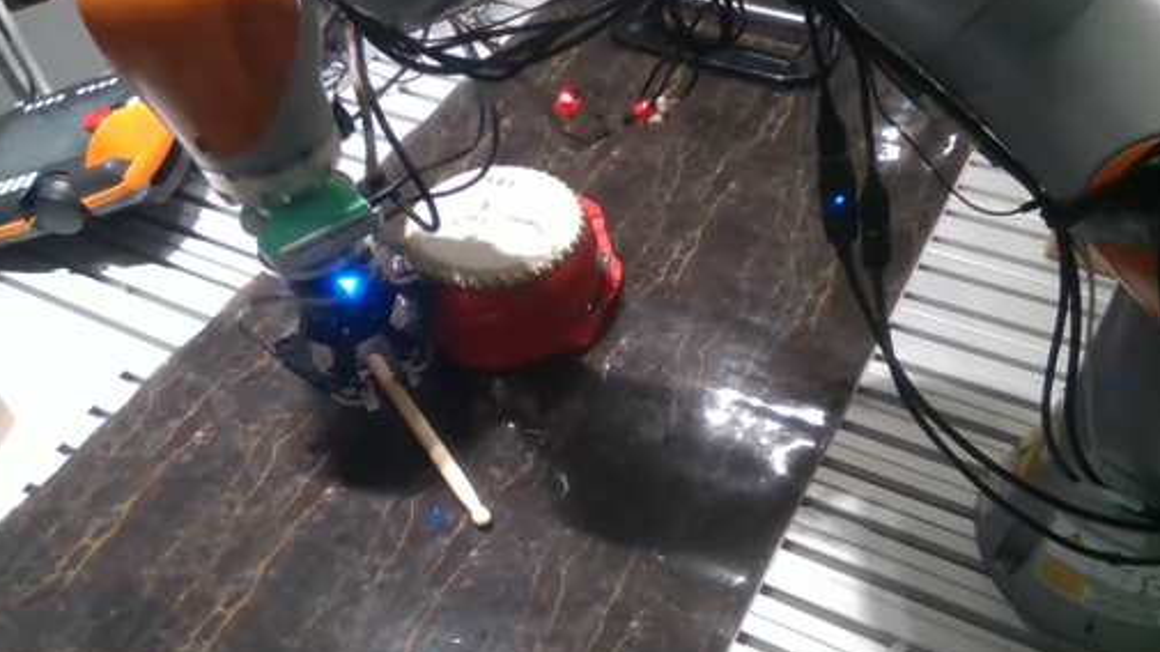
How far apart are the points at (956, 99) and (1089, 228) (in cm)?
9.3
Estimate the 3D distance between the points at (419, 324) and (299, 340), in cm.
10.3
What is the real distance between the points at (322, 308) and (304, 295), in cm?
1.8
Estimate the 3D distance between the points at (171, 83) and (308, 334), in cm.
25.6
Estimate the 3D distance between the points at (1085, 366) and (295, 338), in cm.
61.2
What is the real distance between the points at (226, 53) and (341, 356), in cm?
30.1
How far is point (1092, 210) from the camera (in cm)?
51.6
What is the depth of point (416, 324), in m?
0.928
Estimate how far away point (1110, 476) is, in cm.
67.7
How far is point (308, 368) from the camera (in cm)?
88.7
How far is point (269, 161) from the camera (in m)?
0.730
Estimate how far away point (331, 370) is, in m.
0.920
